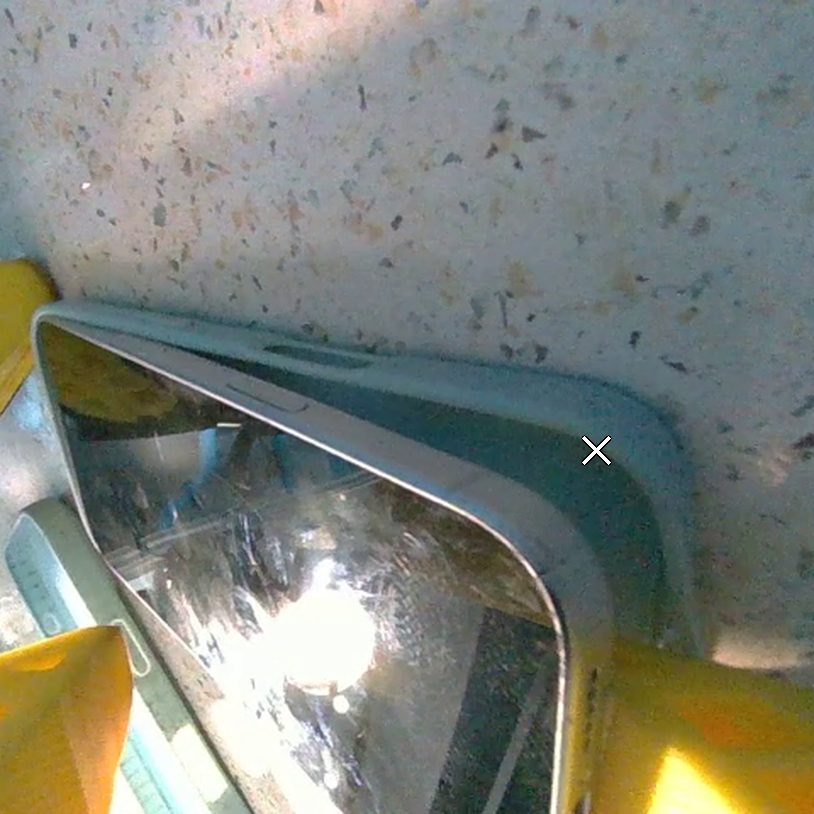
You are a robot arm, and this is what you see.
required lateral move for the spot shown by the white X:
Right
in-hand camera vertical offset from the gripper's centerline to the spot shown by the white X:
Up by 3.6 cm
